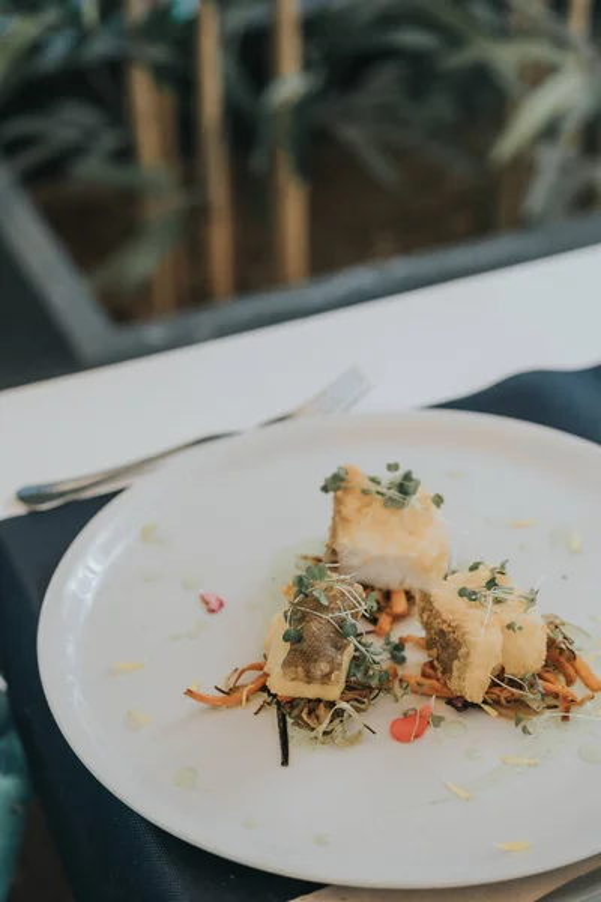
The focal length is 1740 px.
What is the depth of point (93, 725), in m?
0.716
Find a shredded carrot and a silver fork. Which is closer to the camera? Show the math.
Shredded carrot: at (232, 696), depth ~ 72.4 cm
Silver fork: at (87, 481), depth ~ 87.5 cm
Compare the depths: 72.4 < 87.5
Answer: shredded carrot
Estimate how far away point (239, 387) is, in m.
0.990
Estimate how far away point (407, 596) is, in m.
0.765
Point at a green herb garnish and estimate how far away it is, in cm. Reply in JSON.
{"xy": [383, 487], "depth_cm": 76.9}
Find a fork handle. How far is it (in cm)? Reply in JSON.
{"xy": [111, 474], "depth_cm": 87.7}
